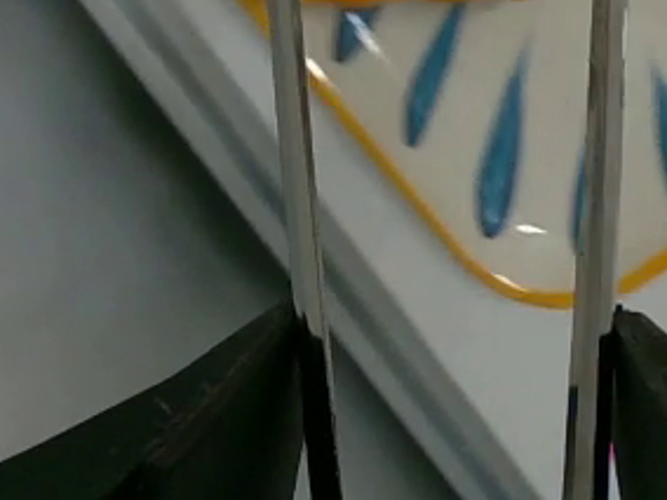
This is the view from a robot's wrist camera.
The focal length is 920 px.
- depth reading for pixel (332, 217): 32.9 centimetres
- range to pixel (546, 85): 29.1 centimetres
- pixel (365, 266) depth (from camera): 33.6 centimetres
- camera-to-pixel (623, 31) distance: 28.0 centimetres
- pixel (409, 219) depth (from camera): 32.3 centimetres
